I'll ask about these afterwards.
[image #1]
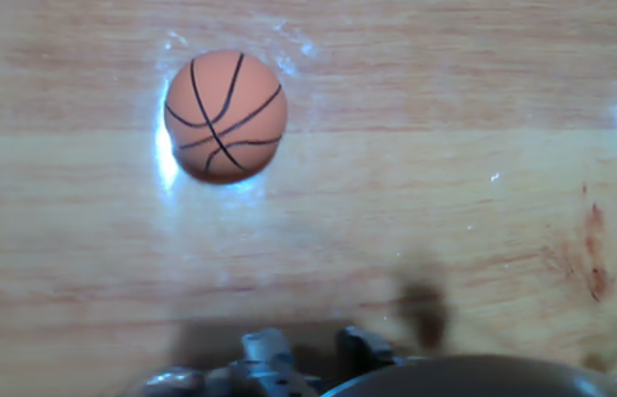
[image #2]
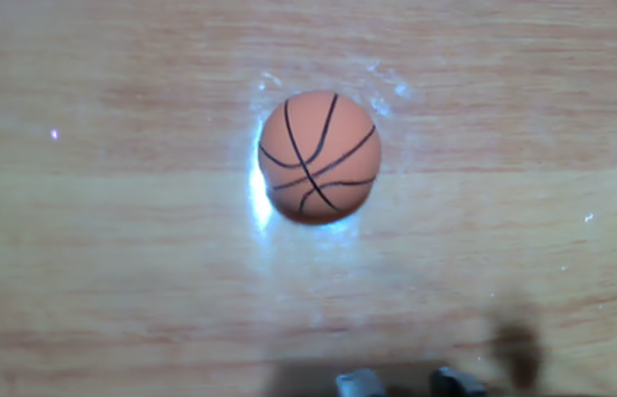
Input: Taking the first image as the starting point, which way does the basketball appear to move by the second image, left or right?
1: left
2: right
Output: 2
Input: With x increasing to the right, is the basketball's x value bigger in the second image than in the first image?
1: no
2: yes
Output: 2
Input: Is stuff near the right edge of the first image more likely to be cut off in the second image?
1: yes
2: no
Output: 1
